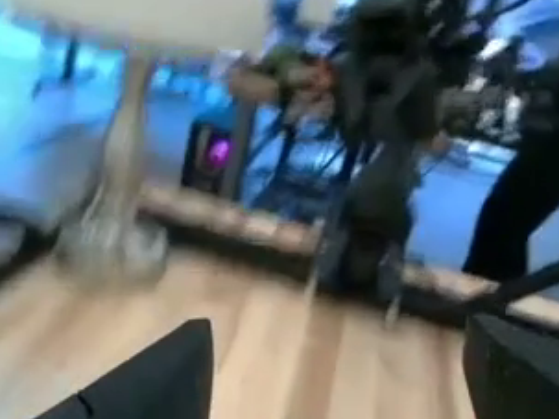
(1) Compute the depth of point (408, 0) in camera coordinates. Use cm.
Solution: 47.9 cm
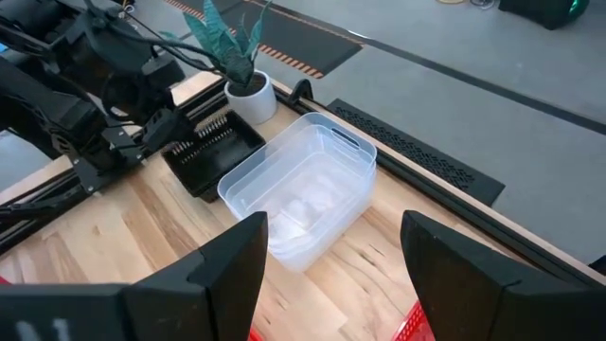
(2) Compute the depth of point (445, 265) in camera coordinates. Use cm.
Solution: 7.7 cm
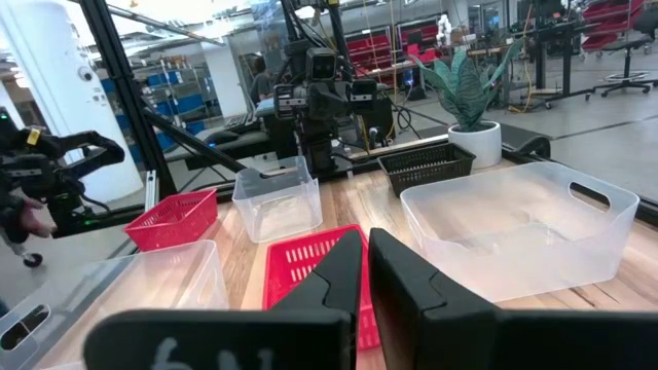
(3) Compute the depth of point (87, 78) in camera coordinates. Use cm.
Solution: 269.0 cm
